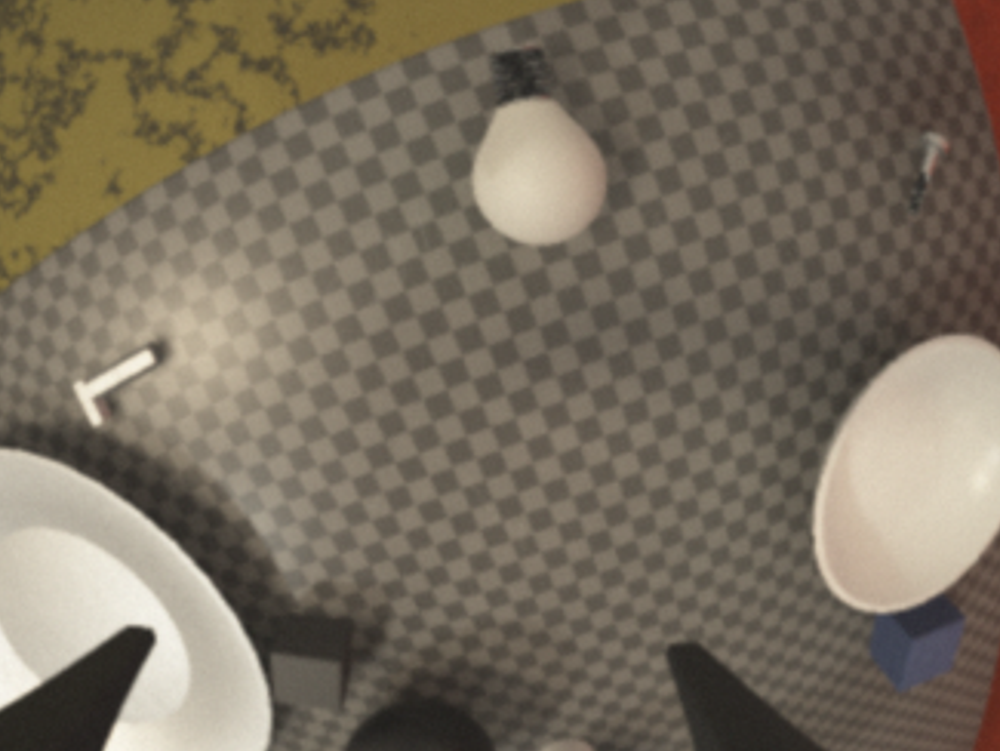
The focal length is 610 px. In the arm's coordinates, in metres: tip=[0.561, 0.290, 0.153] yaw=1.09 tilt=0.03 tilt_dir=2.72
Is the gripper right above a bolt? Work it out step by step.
Bolt: pixel (930, 149)
Going straight down, the gripper lands at: (434, 426)
Offset right in the image ≈ 0.184 m
Offset up in the image ≈ 0.115 m
Image right, in the arm's axes = (cos(yaw), sin(yaw)) = (cos(1.09), sin(1.09)) = (0.462, 0.887)
Image up, in the arm's axes = (-sin(yaw), cos(yaw)) = (-0.887, 0.462)
Move = offset right × image right + offset up × image up = 0.184 × (0.462, 0.887) + 0.115 × (-0.887, 0.462) = (-0.017, 0.216) m
New position = tip + move = (0.561, 0.290) + (-0.017, 0.216) = (0.544, 0.506) m
Distance to move = √((-0.017)² + 0.216²) = 0.217 m
Lined up (within 0.02 m)? 0.217 ≥ 0.02, so no
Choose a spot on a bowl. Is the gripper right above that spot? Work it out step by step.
Bowl: pixel (921, 472)
Going straight down, the gripper lands at: (434, 426)
Offset right in the image ≈ 0.207 m
Offset up in the image ≈ -0.017 m
Image right, in the arm's axes = (cos(yaw), sin(yaw)) = (cos(1.09), sin(1.09)) = (0.462, 0.887)
Image up, in the arm's axes = (-sin(yaw), cos(yaw)) = (-0.887, 0.462)
Move = offset right × image right + offset up × image up = 0.207 × (0.462, 0.887) + (-0.017) × (-0.887, 0.462) = (0.111, 0.176) m
New position = tip + move = (0.561, 0.290) + (0.111, 0.176) = (0.672, 0.466) m
Distance to move = √(0.111² + 0.176²) = 0.208 m
Lined up (within 0.02 m)? 0.208 ≥ 0.02, so no
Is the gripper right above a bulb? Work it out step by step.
Bulb: pixel (536, 158)
Going straight down, the gripper lands at: (434, 426)
Offset right in the image ≈ 0.028 m
Offset up in the image ≈ 0.087 m
Image right, in the arm's axes = (cos(yaw), sin(yaw)) = (cos(1.09), sin(1.09)) = (0.462, 0.887)
Image up, in the arm's axes = (-sin(yaw), cos(yaw)) = (-0.887, 0.462)
Move = offset right × image right + offset up × image up = 0.028 × (0.462, 0.887) + 0.087 × (-0.887, 0.462) = (-0.064, 0.065) m
New position = tip + move = (0.561, 0.290) + (-0.064, 0.065) = (0.497, 0.355) m
Distance to move = √((-0.064)² + 0.065²) = 0.091 m
Lined up (within 0.02 m)? 0.091 ≥ 0.02, so no
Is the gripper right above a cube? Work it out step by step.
Cube: pixel (312, 660)
Going straight down, the gripper lands at: (434, 426)
Offset right in the image ≈ -0.046 m
Offset up in the image ≈ -0.083 m
Image right, in the arm's axes = (cos(yaw), sin(yaw)) = (cos(1.09), sin(1.09)) = (0.462, 0.887)
Image up, in the arm's axes = (-sin(yaw), cos(yaw)) = (-0.887, 0.462)
Move = offset right × image right + offset up × image up = -0.046 × (0.462, 0.887) + (-0.083) × (-0.887, 0.462) = (0.052, -0.079) m
New position = tip + move = (0.561, 0.290) + (0.052, -0.079) = (0.613, 0.211) m
Distance to move = √(0.052² + (-0.079)²) = 0.095 m
Lined up (within 0.02 m)? 0.095 ≥ 0.02, so no
